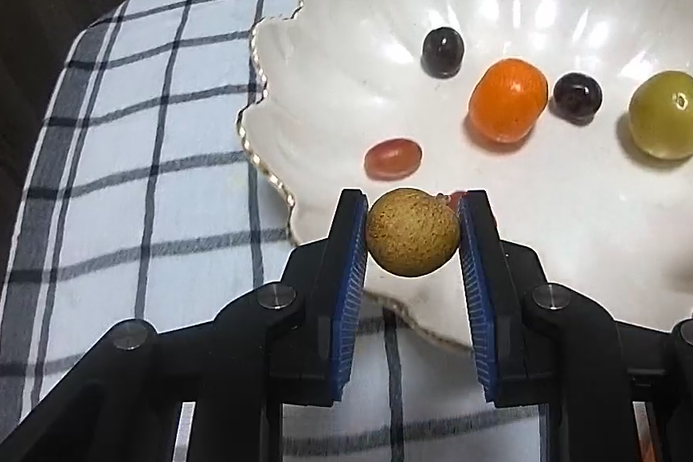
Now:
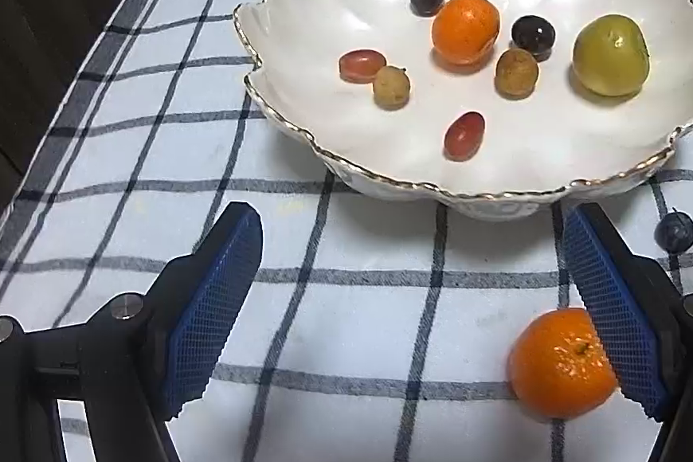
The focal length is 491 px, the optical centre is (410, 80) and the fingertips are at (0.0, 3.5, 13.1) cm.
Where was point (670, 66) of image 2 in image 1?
out of view
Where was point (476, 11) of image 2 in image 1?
[525, 82]
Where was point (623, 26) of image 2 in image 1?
[685, 85]
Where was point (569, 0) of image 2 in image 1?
[597, 45]
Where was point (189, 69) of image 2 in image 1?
[166, 175]
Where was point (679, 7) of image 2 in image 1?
out of view
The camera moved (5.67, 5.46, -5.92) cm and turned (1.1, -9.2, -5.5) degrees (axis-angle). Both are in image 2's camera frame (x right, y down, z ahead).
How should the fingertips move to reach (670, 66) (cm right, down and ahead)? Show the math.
In image 1: out of view, so can't triangulate
Estimated depth ≈ 26.8 cm
Right of the camera ≈ 15.7 cm
Down from the camera ≈ -0.9 cm
Offset = (right, down, depth) − fingertips = (15.7, -0.9, 26.8) − (0.0, 3.5, 13.1) = (15.7, -4.4, 13.7) cm
Between the fingers? no
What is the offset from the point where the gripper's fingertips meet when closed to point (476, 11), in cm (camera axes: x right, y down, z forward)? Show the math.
In image 1: (525, 82)
Lens distortion: small
Corrected for the turn = (525, 82) rotated by (-1.1, 9.2, 5.5) degrees = (611, 107)
Parallax in x = 611 − 476 = 135 px
Pixels from centre = 611 − 410 = 201 px
Depth = (focal length × move right − pixels from centre × move ahead) ÷ parallax = (491 × 5.67 − 201 × (-5.92)) ÷ 135 = (2783.97 − (-1189.92)) ÷ 135 = 3973.89 ÷ 135 = 29.4 cm
Right of the camera = (x − centre x) × depth ÷ focal length = (476 − 410) × 29.4 ÷ 491 = 4.0 cm
Down from the camera = (y − centre y) × depth ÷ focal length = (11 − 80) × 29.4 ÷ 491 = -4.1 cm
Offset = (right, down, depth) − fingertips = (4.0, -4.1, 29.4) − (0.0, 3.5, 13.1) = (4.0, -7.6, 16.3) cm
Between the fingers? no
